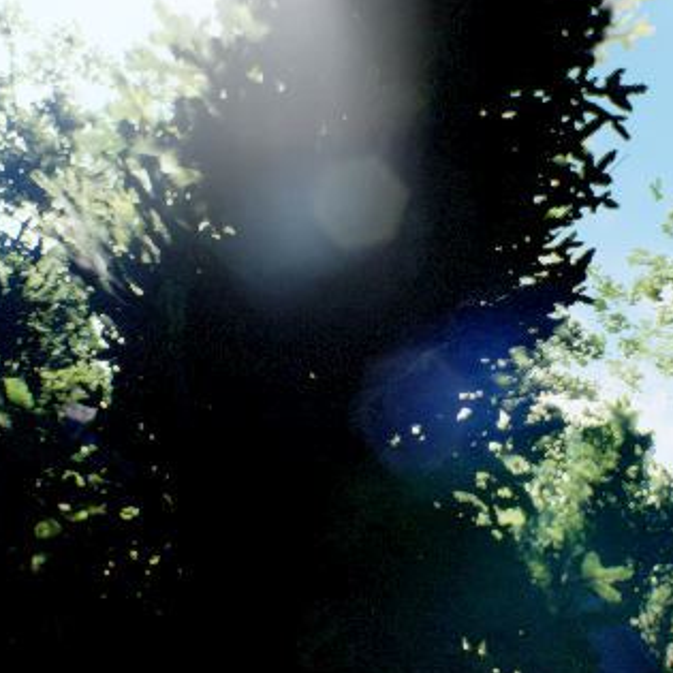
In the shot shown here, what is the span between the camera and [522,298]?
20.3ft

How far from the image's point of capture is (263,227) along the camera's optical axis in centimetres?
497

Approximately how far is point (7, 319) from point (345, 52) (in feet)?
41.5

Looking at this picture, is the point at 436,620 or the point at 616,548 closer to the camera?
the point at 436,620

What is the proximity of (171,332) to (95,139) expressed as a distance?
133 inches

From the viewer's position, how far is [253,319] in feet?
17.4

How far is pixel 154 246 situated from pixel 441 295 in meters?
2.66

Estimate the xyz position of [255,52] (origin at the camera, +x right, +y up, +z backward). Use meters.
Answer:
(-0.57, 2.03, -4.79)

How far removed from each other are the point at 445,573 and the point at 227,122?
3.32m

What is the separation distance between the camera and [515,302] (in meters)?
6.15

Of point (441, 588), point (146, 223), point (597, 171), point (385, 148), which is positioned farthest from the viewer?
point (597, 171)

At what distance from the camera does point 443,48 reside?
16.3 feet

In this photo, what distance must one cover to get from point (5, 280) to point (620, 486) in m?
58.1

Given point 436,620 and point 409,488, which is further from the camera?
point 436,620

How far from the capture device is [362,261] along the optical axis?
202 inches

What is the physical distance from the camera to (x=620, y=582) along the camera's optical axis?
60.3 m

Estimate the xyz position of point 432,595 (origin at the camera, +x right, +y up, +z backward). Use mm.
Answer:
(666, -1728, -4710)

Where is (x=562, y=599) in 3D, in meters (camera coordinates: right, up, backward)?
(1.48, -1.69, -4.46)

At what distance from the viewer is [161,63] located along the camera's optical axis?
6.64 meters

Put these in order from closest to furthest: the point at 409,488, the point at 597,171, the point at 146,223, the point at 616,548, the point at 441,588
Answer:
the point at 409,488 < the point at 441,588 < the point at 146,223 < the point at 597,171 < the point at 616,548

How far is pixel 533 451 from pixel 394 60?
399 cm

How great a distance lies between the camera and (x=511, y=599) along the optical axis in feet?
15.0

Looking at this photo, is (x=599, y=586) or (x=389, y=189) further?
(x=599, y=586)
